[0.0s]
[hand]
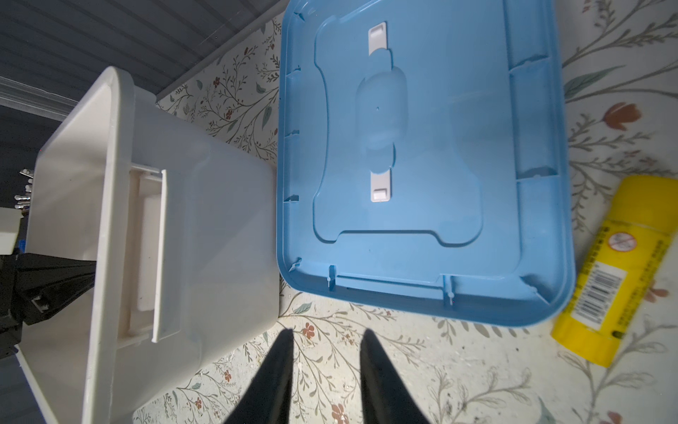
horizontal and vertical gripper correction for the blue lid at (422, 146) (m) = right 0.084, up 0.039
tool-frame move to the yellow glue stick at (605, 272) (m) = right 0.152, up 0.001, forward 0.036
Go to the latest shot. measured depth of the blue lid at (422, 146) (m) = 0.204
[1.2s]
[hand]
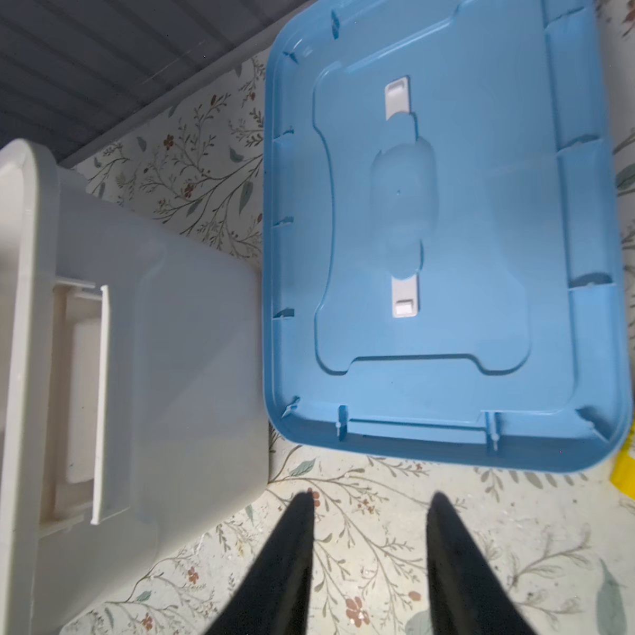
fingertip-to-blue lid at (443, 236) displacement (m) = right 0.051, up 0.021, forward 0.171
